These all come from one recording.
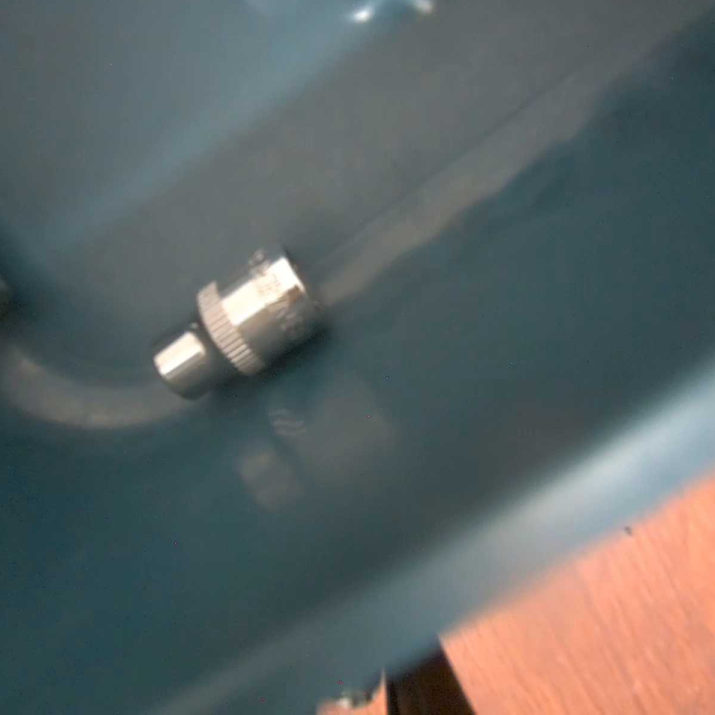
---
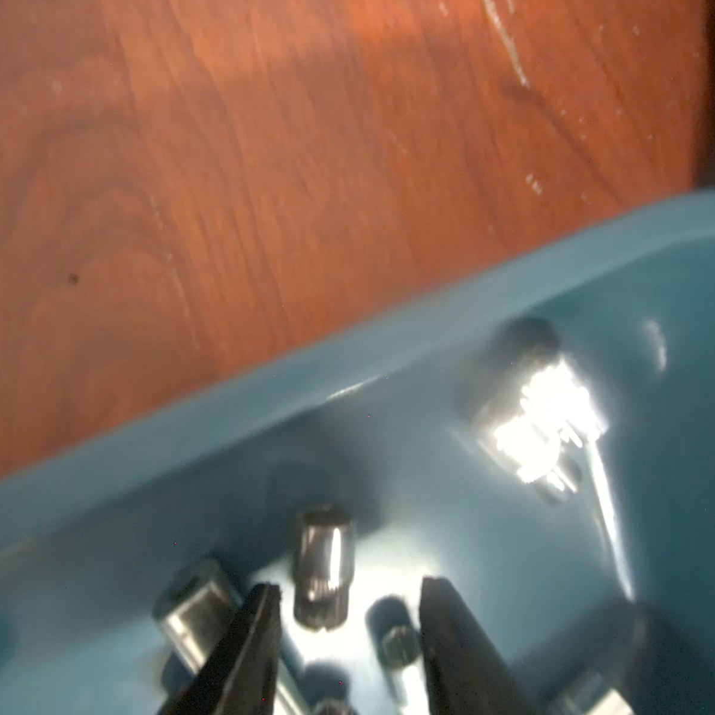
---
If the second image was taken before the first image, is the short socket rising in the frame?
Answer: yes
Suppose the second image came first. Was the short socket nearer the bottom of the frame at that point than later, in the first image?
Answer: yes
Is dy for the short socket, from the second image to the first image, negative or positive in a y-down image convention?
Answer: negative
